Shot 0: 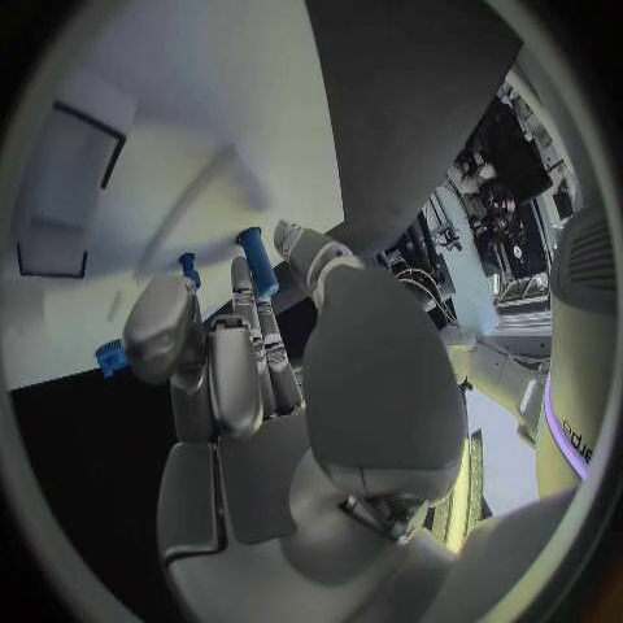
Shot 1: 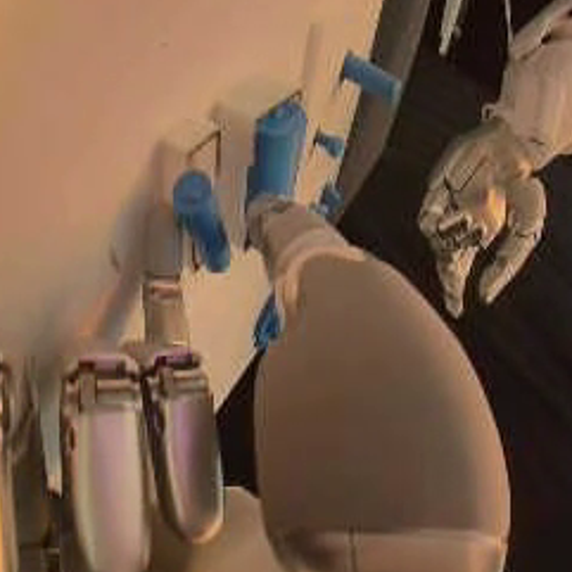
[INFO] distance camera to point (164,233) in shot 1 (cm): 12
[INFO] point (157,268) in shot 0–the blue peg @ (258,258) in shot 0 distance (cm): 8
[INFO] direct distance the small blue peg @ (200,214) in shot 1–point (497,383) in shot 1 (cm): 114
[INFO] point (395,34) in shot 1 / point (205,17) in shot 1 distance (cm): 37
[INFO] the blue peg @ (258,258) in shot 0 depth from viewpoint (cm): 13
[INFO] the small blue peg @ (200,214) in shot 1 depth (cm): 11
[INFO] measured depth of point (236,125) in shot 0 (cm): 6
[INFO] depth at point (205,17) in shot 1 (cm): 10
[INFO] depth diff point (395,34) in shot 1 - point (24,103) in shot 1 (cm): 31
